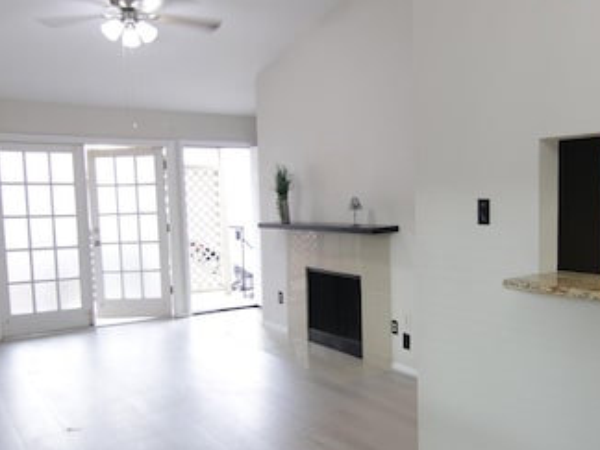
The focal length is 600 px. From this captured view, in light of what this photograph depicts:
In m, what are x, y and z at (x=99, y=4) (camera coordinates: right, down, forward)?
(-1.39, -1.54, 4.47)

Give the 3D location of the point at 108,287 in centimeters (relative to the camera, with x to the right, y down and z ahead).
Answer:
(-221, 75, 719)

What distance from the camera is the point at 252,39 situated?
5620mm

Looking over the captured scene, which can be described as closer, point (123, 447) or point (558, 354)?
point (558, 354)

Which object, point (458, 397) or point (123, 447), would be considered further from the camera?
point (123, 447)

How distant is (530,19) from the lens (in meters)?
2.27

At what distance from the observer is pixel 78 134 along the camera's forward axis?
672cm

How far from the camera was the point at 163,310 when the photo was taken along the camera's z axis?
7.25 metres

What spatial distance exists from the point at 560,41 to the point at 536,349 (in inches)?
45.9

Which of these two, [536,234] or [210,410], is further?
[210,410]

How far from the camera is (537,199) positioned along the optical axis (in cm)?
225

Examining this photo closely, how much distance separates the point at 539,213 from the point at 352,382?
8.14ft

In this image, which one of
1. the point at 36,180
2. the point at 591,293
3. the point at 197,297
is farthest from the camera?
the point at 197,297

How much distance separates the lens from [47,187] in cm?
662

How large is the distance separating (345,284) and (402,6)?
7.48ft

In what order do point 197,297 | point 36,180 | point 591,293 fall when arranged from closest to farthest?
1. point 591,293
2. point 36,180
3. point 197,297

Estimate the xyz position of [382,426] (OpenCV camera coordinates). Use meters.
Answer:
(0.49, 1.20, 3.46)

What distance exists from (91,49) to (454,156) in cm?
399

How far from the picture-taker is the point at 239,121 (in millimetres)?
7601

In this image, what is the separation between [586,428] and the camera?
2.09m

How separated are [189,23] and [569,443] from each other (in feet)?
10.9

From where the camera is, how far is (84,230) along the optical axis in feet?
22.4

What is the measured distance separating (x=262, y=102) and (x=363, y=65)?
6.17ft
